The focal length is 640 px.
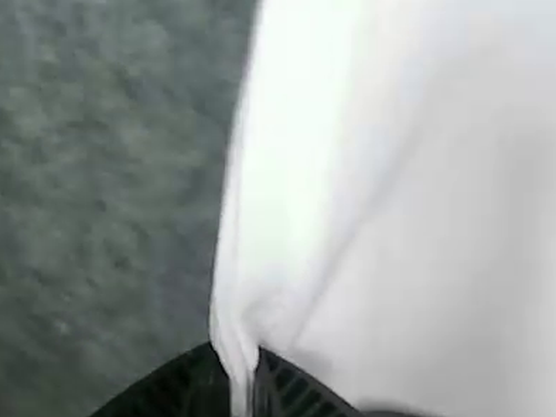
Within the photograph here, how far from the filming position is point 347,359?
0.137 meters

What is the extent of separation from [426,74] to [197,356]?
6.8cm

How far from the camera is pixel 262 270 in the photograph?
0.126 meters

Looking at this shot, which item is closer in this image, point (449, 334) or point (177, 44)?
point (177, 44)

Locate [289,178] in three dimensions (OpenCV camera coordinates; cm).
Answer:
(0.2, -0.6, 12.1)

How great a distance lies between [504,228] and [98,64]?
3.34 inches

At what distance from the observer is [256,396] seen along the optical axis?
120 millimetres

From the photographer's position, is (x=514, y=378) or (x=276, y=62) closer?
(x=276, y=62)

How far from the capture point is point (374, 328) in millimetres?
135

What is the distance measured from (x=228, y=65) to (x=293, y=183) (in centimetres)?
2.4

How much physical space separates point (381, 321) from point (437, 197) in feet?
0.096

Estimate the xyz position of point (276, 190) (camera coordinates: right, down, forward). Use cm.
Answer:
(0.0, -0.3, 12.2)

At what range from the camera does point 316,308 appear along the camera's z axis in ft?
0.430

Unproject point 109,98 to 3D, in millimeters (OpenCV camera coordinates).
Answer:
(-30, -20, 117)

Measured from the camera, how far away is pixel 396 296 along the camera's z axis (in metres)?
0.134

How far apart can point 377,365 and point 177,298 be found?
4.6 centimetres

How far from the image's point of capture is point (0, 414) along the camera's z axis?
0.455ft

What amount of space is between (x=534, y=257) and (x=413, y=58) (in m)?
0.051

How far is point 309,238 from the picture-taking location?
0.125 m

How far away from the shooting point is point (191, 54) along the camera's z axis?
0.116 meters

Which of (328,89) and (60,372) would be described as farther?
(60,372)
